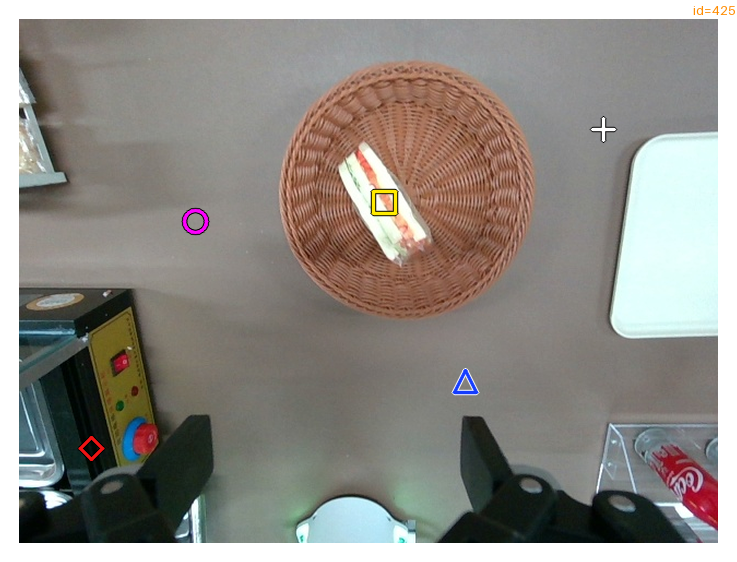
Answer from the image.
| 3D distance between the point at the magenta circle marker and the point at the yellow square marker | 27.1 cm. |
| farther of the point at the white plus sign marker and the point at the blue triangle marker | The point at the blue triangle marker. |
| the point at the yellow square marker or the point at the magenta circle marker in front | The point at the yellow square marker. |
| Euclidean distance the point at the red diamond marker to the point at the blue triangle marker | 50.2 cm. |
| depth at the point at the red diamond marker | 52.6 cm. |
